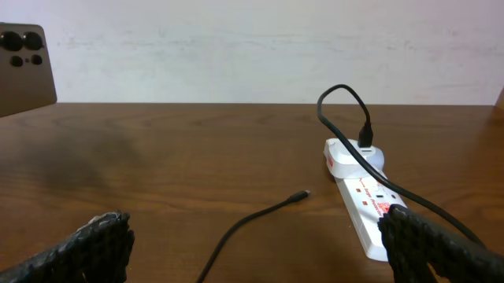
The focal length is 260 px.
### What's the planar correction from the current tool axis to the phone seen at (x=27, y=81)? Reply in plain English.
It's 207 mm to the left and 24 mm up in the gripper's frame.

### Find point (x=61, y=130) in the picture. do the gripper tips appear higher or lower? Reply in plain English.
The gripper tips are lower in the picture.

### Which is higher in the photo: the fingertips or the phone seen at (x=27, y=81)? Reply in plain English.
The phone seen at (x=27, y=81) is higher in the photo.

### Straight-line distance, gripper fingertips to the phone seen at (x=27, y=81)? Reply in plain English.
It measures 264 mm.

